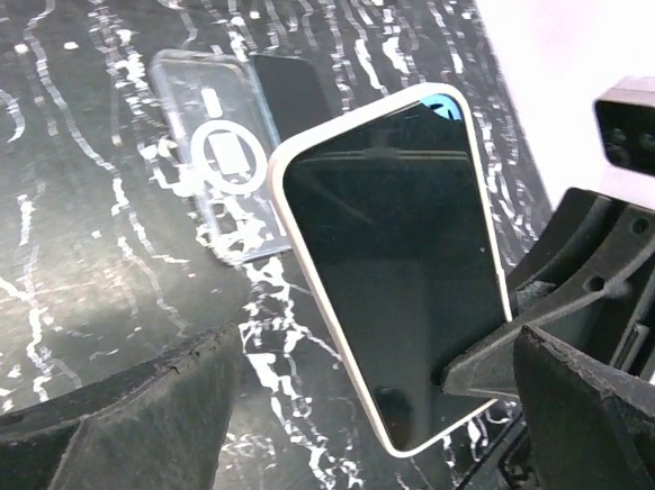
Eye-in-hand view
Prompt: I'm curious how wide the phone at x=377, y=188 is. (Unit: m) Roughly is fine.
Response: Approximately 0.07 meters.

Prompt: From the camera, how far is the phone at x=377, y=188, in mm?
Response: Approximately 163 millimeters.

